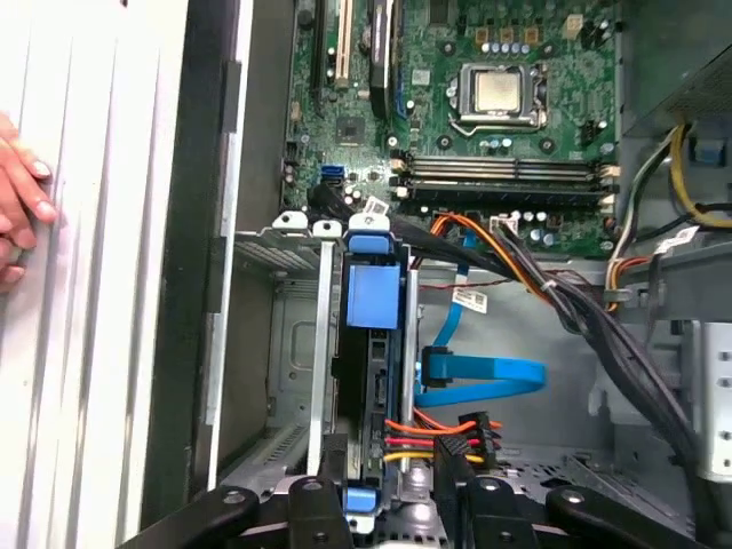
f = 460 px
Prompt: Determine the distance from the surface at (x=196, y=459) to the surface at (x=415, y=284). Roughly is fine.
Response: 116 mm

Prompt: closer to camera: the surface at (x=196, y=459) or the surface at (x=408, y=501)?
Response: the surface at (x=196, y=459)

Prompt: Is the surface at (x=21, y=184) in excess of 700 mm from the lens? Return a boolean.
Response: false

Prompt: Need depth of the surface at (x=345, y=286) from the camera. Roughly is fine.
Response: 196 mm

